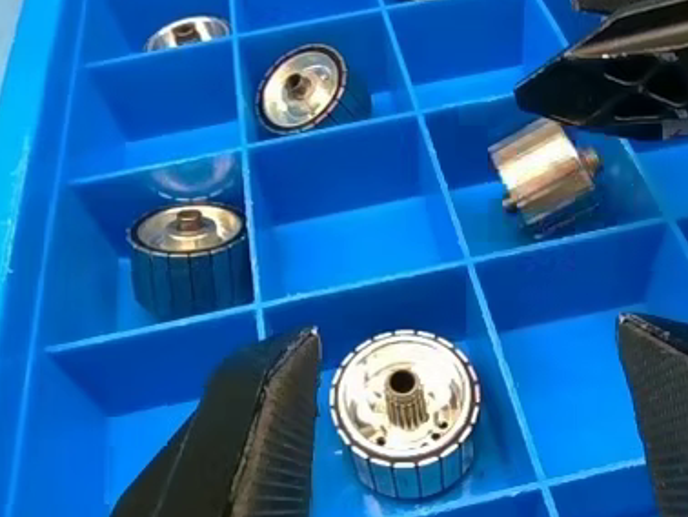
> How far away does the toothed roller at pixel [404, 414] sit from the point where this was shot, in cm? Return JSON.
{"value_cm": 16.2}
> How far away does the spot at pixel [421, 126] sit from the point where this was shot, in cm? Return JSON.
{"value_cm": 20.5}
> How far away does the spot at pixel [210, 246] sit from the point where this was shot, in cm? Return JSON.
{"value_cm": 19.9}
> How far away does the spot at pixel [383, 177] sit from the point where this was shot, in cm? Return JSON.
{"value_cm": 22.3}
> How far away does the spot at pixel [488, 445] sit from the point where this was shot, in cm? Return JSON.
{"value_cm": 17.4}
